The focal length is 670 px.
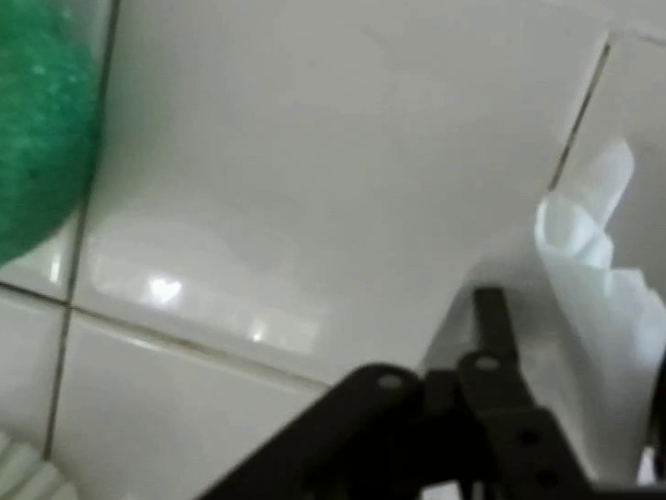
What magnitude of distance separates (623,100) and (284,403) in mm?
120

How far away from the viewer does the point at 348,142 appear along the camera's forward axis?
0.165 meters

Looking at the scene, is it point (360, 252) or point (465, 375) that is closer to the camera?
point (465, 375)

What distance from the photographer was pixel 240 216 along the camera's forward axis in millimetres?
176

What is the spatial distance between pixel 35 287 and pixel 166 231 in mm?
42

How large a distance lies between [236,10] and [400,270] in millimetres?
73

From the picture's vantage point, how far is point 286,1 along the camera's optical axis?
6.22 inches

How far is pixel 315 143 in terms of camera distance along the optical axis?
16.7 cm

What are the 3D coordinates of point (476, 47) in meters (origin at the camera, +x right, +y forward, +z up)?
(0.033, 0.152, 0.047)

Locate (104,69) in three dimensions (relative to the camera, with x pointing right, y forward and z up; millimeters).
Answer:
(-54, 171, 43)

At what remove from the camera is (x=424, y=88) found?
6.19 inches

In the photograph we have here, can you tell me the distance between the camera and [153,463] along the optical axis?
0.206 metres

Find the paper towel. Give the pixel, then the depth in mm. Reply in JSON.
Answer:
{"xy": [610, 322], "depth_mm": 131}

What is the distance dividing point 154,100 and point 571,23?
0.330 ft

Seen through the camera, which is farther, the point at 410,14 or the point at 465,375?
the point at 410,14

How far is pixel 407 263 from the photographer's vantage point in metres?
0.171

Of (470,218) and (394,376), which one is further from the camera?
(470,218)

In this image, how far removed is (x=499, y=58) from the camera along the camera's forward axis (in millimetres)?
152
